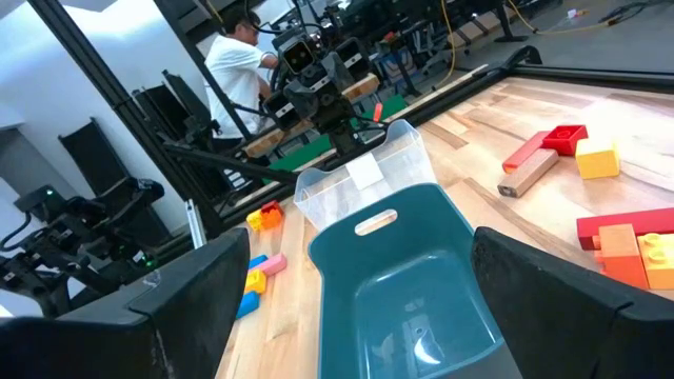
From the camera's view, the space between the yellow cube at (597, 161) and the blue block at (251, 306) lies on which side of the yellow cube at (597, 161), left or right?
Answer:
Left.
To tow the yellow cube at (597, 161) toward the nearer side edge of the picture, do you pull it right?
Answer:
Yes.
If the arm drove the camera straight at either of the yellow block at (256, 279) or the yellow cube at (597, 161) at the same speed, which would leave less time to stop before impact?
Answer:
The yellow cube.
